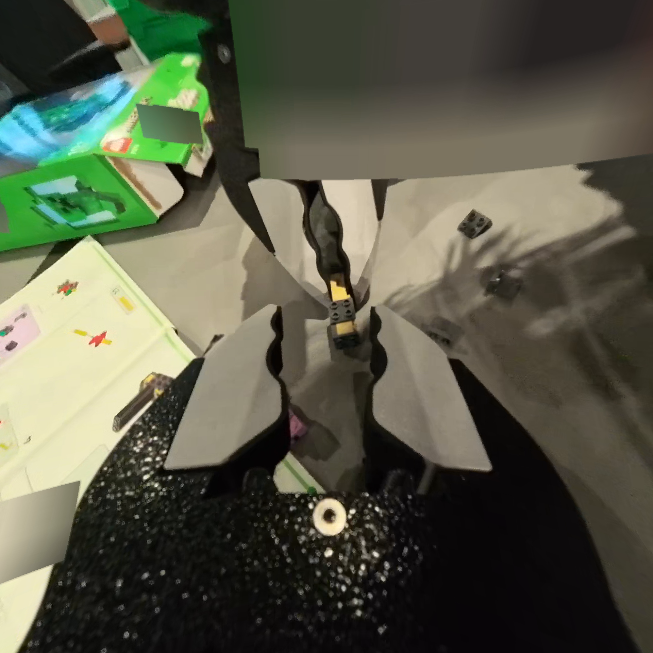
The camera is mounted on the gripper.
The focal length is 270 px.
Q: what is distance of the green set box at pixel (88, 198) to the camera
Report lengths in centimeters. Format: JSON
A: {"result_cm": 27.3}
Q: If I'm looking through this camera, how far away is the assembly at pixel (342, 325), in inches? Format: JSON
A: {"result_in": 6.6}
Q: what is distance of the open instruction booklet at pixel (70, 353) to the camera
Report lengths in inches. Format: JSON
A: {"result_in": 9.1}
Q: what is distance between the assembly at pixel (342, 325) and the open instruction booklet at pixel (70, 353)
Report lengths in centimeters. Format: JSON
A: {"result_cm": 23.4}
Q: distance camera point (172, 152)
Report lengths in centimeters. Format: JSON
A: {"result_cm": 24.5}
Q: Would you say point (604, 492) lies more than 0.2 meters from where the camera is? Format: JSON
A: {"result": false}
